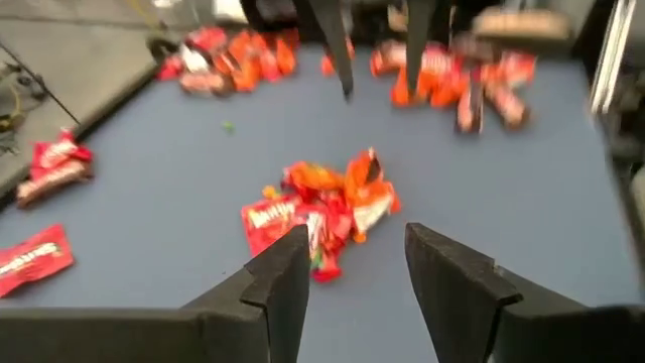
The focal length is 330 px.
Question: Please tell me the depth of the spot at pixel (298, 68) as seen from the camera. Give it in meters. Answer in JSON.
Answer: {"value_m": 0.598}

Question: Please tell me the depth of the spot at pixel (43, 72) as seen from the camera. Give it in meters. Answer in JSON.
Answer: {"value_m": 2.665}

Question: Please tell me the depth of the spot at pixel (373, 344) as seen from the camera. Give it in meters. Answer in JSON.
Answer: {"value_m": 0.281}

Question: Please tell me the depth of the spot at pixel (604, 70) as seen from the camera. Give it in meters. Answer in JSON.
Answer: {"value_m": 0.450}

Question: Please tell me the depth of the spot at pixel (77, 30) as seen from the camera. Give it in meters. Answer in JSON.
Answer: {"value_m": 3.185}

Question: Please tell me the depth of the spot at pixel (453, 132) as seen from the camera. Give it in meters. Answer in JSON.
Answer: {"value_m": 0.445}

